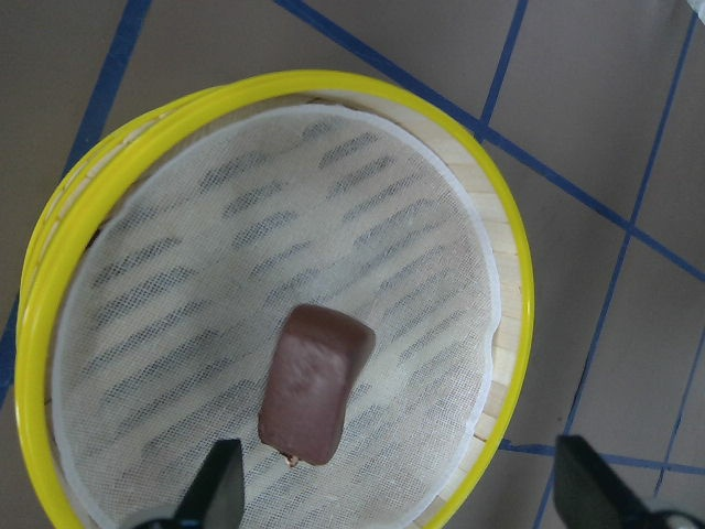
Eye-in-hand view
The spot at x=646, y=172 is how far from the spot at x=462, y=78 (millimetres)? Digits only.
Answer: 266
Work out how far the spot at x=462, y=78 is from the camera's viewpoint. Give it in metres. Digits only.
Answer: 0.371
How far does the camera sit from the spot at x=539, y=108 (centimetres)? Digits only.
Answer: 42.0
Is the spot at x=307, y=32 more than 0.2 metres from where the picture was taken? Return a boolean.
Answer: True
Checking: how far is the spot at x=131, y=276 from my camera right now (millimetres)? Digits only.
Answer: 186
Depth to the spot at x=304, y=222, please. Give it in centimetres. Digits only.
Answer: 22.4
